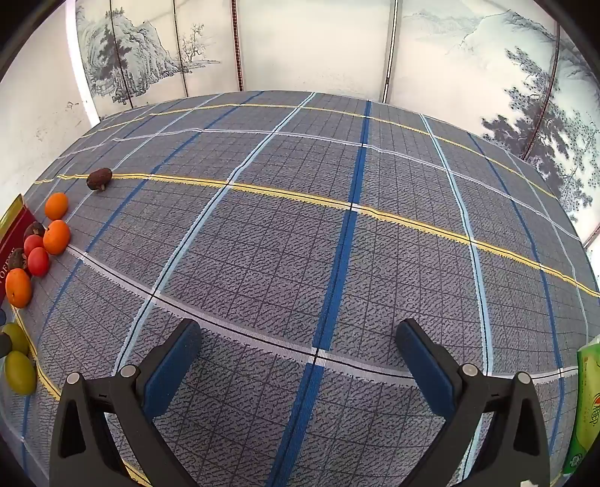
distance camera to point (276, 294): 0.12 metres
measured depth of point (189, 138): 0.25 metres
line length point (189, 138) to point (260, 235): 0.21 metres
